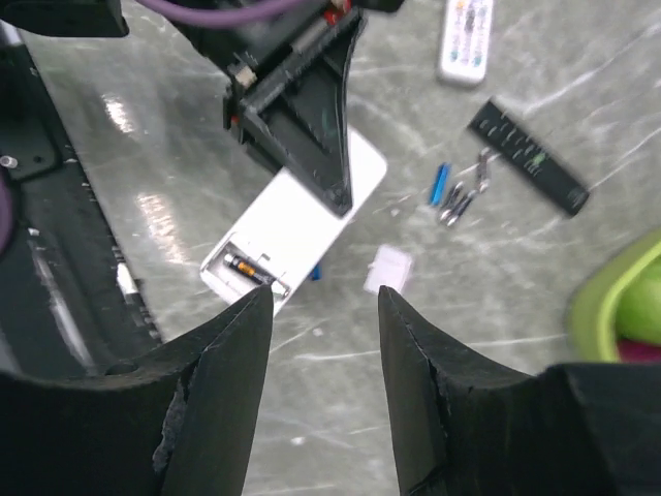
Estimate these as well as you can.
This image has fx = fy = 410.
Q1. Scanning sideways across the image, starting from which edge, left or right, would the remote control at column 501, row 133 turn up later?
[A] right
[B] left
A1. B

Q2. Is the remote control farther from the left or right edge of the photo?
[A] right
[B] left
A2. B

